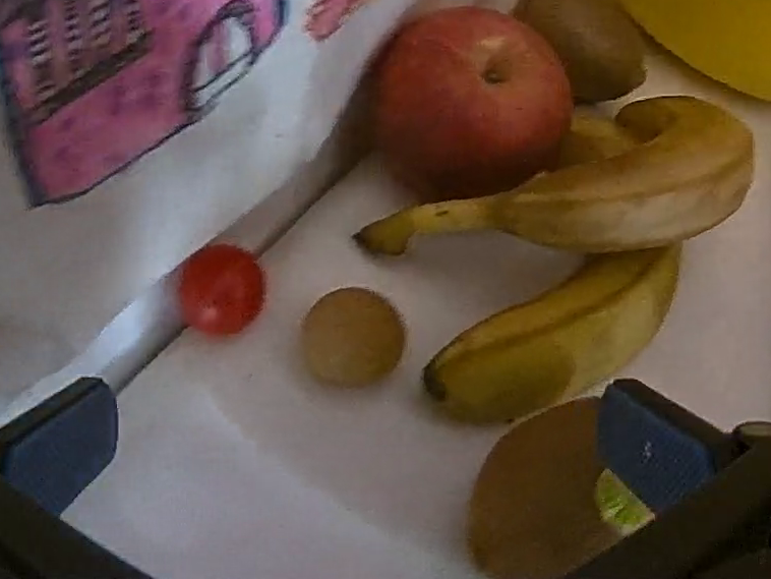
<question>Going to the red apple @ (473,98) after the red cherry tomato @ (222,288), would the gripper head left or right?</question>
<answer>Right.</answer>
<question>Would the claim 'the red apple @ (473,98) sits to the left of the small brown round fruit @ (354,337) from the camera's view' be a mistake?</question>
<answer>Yes.</answer>
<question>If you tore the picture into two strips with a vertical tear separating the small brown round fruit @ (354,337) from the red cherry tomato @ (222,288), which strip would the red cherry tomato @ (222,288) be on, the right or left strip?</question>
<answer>Left.</answer>
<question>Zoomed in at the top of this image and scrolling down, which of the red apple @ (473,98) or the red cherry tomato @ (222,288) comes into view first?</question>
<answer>The red apple.</answer>
